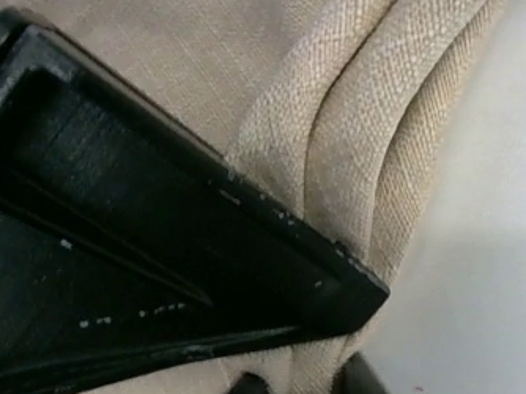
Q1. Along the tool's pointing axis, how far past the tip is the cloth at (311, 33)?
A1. About 33 millimetres.

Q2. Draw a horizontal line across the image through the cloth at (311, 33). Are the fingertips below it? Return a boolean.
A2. True.

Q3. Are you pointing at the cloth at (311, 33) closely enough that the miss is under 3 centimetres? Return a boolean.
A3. false

